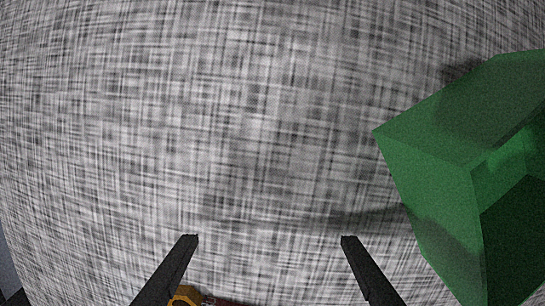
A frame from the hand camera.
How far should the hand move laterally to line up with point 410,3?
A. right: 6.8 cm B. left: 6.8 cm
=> A
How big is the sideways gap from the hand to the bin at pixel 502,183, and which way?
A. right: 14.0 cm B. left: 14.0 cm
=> A
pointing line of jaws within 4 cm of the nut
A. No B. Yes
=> A
